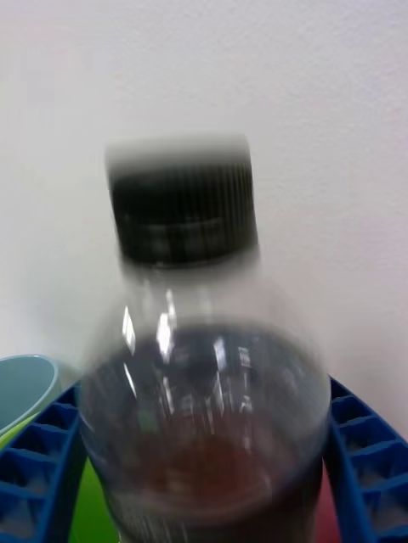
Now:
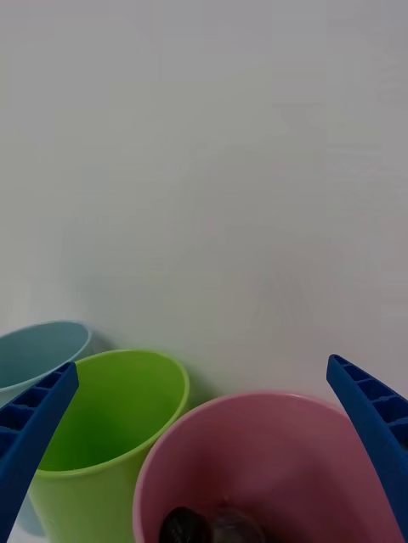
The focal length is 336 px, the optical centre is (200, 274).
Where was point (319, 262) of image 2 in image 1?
[332, 293]
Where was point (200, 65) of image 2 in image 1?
[167, 43]
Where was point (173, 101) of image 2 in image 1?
[136, 92]
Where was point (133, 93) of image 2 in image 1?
[86, 85]
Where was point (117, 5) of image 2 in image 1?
out of view
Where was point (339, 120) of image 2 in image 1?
[358, 107]
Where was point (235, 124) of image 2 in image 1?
[217, 118]
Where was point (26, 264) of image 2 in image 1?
out of view
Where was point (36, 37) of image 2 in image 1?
out of view
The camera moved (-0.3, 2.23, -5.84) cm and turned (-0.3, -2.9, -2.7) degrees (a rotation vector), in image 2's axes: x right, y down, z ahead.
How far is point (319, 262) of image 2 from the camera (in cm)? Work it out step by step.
In image 1: (332, 293)
Lens distortion: small
With the camera's turn undone = (332, 293) rotated by (0.3, 2.9, 2.7) degrees = (351, 298)
Shift in y = 298 - 262 = 36 px
Pixels from centre = 298 - 274 = 24 px
Depth = (focal length · move down - pixels from centre · move ahead) / shift = (336 · 2.23 - 24 · (-5.84)) / 36 = (749.28 - (-140.16)) / 36 = 889.44 / 36 = 24.7 cm
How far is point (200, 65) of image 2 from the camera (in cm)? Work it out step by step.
In image 1: (167, 43)
Lens distortion: small
With the camera's turn undone = (167, 43) rotated by (0.3, 2.9, 2.7) degrees = (195, 40)
Shift in y = 40 - 65 = -25 px
Pixels from centre = 40 - 274 = -234 px
Depth = (focal length · move down - pixels from centre · move ahead) / shift = (336 · 2.23 - (-234) · (-5.84)) / (-25) = (749.28 - 1366.56) / (-25) = -617.28 / (-25) = 24.7 cm
